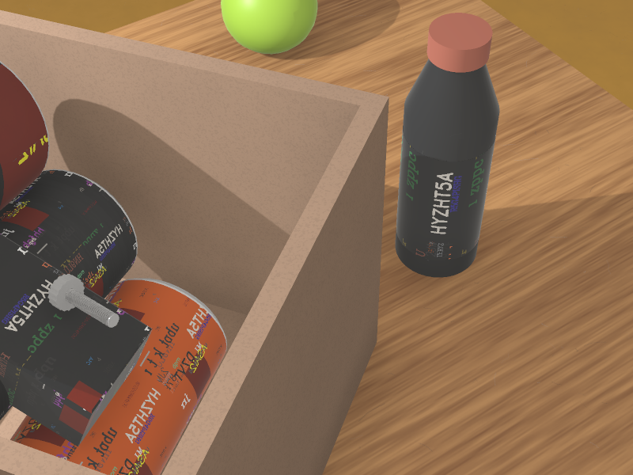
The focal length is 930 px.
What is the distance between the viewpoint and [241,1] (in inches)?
25.26

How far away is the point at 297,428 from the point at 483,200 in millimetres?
192

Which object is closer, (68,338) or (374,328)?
(68,338)

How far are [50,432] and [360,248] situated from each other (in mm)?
154

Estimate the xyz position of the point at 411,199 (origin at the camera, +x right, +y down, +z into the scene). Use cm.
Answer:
(5.1, -2.1, 50.3)

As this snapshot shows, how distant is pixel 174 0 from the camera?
6.635 ft

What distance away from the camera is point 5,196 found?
40.5cm

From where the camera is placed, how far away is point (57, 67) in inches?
16.91

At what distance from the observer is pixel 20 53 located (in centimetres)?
43.2

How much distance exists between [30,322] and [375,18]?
16.80 inches

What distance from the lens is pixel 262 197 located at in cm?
44.2

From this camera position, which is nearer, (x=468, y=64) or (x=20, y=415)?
(x=468, y=64)

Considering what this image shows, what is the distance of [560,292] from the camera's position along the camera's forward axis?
0.529 meters

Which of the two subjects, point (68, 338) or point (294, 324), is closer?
point (294, 324)

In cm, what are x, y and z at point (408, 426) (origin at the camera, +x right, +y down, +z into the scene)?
(4.7, 9.6, 47.2)

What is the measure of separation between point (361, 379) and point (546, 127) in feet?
0.784

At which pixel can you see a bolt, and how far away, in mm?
(74, 296), 371 mm

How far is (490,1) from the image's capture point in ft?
6.558
